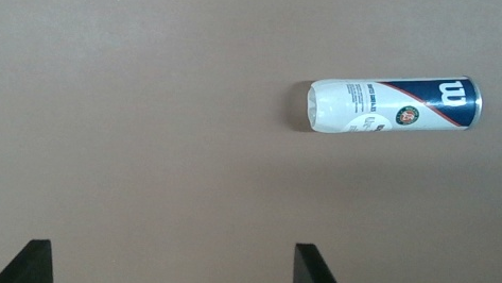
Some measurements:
The overall length of the can works out to 22 centimetres.
Side to side, the width of the can is about 7 centimetres.
From the look of it, the can is 54 centimetres from the camera.
